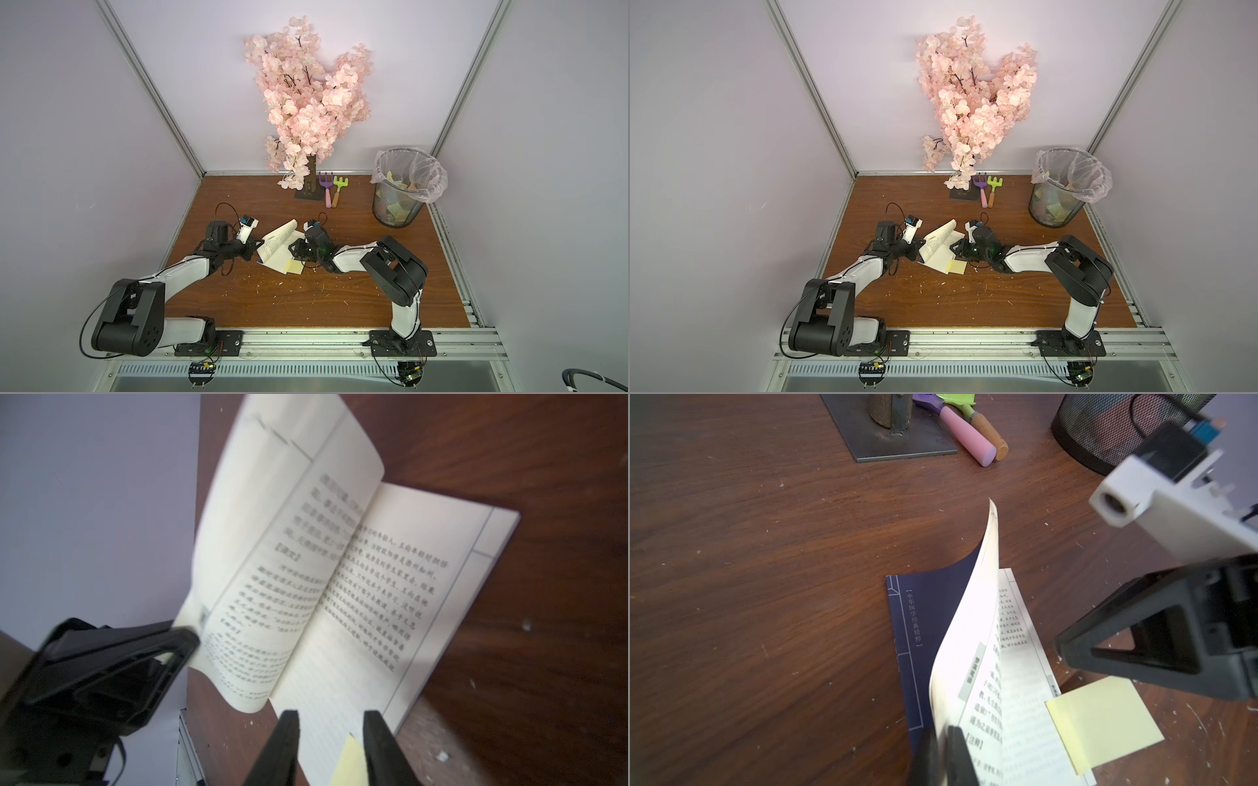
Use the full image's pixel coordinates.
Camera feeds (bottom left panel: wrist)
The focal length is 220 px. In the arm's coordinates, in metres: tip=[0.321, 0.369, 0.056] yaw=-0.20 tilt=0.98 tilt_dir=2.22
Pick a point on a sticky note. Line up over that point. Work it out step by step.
Sticky note: pixel (349, 763)
Spot straight below the gripper: (374, 696)
Gap right in the picture ≈ -0.018 m
Gap up in the picture ≈ -0.040 m
Picture right, in the arm's axes = (cos(yaw), sin(yaw)) = (cos(-0.20), sin(-0.20)) = (0.980, -0.199)
Picture up, in the arm's axes = (-sin(yaw), cos(yaw)) = (0.199, 0.980)
Move = gap right * picture right + gap up * picture up = -0.018 * (0.980, -0.199) + (-0.040) * (0.199, 0.980) = (-0.026, -0.036) m
New position = tip + move = (0.321, 0.369) + (-0.026, -0.036) = (0.295, 0.333) m
Length of the move = sqrt((-0.026)^2 + (-0.036)^2) = 0.044 m
Already lined up (within 0.02 m)? 0.044 >= 0.02, so no
